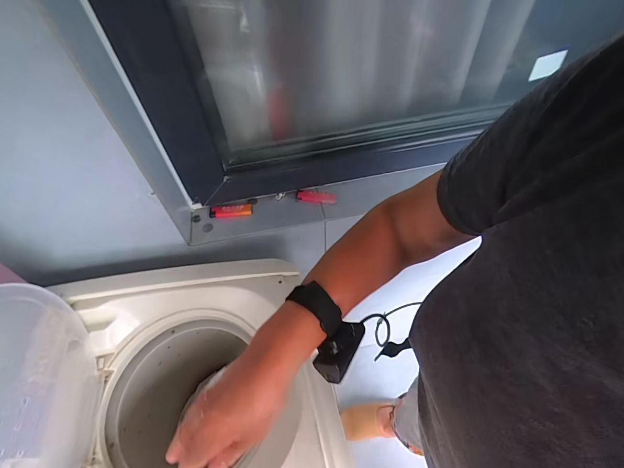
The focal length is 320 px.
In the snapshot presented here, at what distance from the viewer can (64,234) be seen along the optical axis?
1.662 ft

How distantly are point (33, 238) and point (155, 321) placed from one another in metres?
0.221

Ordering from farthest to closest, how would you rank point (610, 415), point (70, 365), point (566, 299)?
point (70, 365)
point (566, 299)
point (610, 415)

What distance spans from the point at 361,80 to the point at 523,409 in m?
0.862

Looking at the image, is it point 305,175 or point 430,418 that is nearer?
point 430,418

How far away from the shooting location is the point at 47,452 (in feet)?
1.290

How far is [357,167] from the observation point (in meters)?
0.629

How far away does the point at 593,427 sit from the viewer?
17.0 cm

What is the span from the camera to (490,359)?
0.764ft

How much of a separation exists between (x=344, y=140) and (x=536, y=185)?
0.461 meters

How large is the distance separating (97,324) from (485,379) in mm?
534

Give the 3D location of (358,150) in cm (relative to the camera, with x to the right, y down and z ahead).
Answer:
(9.0, -16.2, 62.8)

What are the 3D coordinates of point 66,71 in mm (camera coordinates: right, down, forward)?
(-246, -163, 326)

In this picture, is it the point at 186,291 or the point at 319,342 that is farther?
the point at 186,291

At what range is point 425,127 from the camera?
2.119 ft

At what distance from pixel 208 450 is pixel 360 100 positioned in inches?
36.83

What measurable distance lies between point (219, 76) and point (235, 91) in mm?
66

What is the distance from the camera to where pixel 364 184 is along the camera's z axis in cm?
65.2

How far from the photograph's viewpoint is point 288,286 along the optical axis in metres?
0.547

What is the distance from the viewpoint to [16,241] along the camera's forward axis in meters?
0.491

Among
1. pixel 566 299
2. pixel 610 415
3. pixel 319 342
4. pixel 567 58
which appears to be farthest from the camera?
pixel 567 58

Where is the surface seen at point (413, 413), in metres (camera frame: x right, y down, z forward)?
(0.195, 0.343, 0.620)

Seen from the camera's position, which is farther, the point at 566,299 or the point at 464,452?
the point at 464,452
